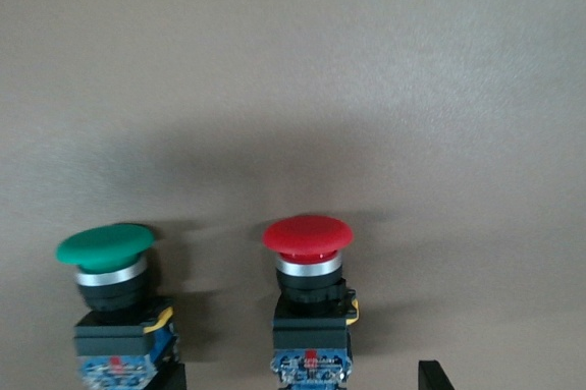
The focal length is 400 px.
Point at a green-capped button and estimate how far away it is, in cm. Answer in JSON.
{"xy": [107, 248], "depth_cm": 16.8}
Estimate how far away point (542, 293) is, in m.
0.195
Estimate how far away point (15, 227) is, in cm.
19.4
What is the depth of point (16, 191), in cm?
18.9
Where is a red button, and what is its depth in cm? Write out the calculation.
Position in the image: (307, 239)
Opposite edges: (263, 239), (352, 239)
Size in pixels = 352 − 263 = 89 px
Physical size ≈ 3.8 cm
Distance = focal length × physical size / size in pixels = 400 × 3.8 / 89 = 17.1 cm
